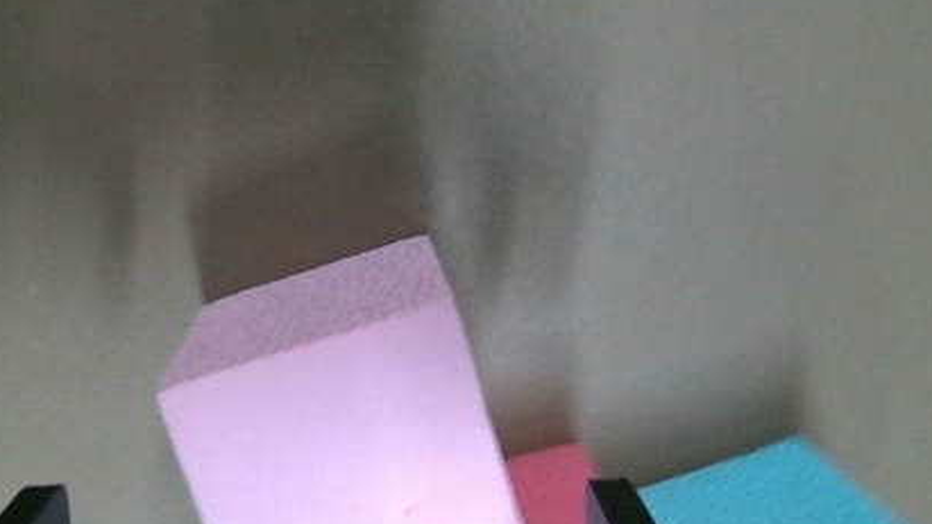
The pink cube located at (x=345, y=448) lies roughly 0.009 metres from the fingertips.
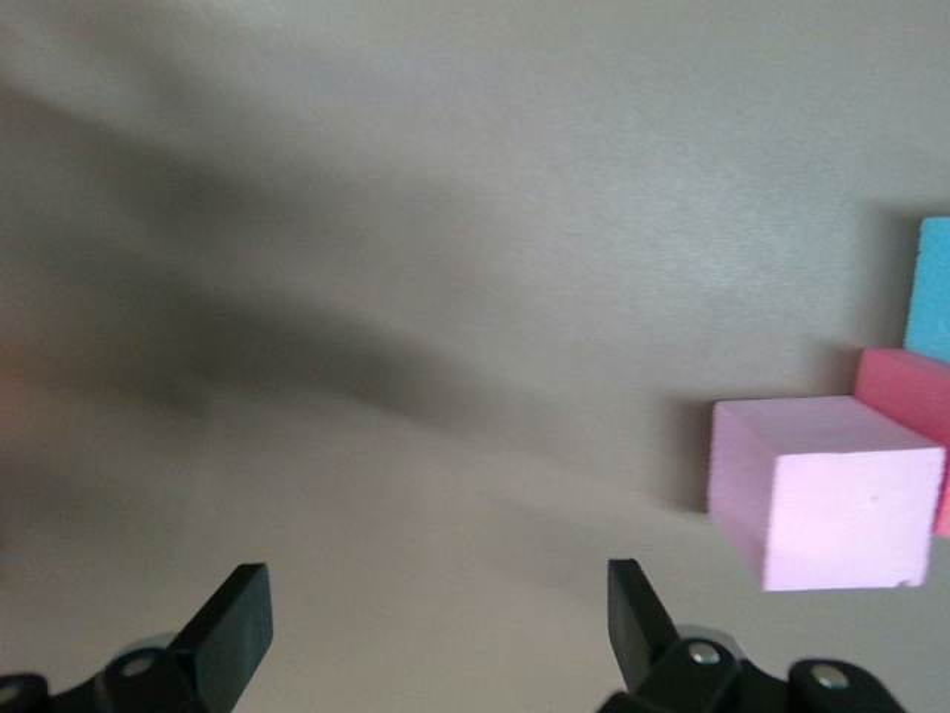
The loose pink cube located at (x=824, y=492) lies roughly 0.153 metres from the fingertips.
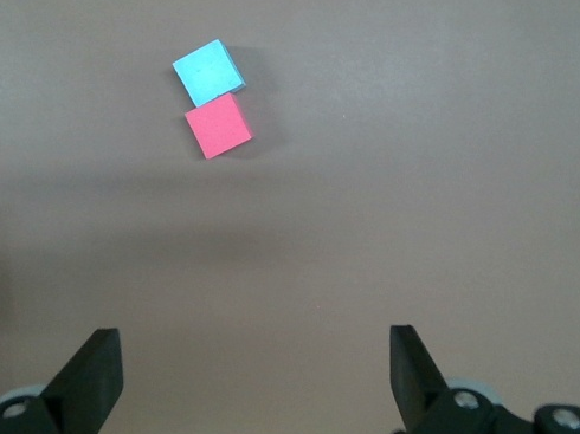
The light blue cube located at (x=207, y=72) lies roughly 0.409 metres from the fingertips.
